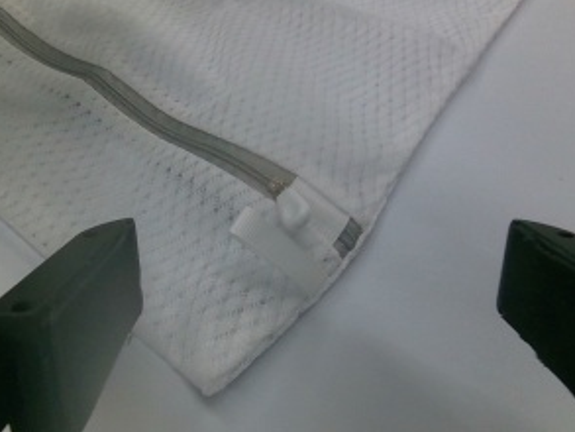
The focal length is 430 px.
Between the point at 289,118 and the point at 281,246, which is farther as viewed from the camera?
the point at 289,118

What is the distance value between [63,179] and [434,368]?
158 millimetres

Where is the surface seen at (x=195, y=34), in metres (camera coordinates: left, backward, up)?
(0.051, -0.232, 0.100)

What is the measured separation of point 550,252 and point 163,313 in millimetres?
114

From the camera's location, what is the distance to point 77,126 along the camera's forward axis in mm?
191

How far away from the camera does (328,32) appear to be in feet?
0.763

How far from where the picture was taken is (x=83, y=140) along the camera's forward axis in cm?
18.6

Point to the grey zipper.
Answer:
(108, 99)

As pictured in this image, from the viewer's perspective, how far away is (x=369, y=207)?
16.9cm

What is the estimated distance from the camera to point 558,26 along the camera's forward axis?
235 mm

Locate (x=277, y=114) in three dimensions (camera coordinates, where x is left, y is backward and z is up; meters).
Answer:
(0.005, -0.195, 0.046)

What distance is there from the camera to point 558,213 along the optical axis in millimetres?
168

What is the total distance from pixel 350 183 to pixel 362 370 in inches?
2.88

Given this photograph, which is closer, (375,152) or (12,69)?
(375,152)

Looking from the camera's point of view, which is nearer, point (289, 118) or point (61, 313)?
point (61, 313)

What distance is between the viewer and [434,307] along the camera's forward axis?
0.147 metres

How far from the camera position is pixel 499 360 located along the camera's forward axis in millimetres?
137
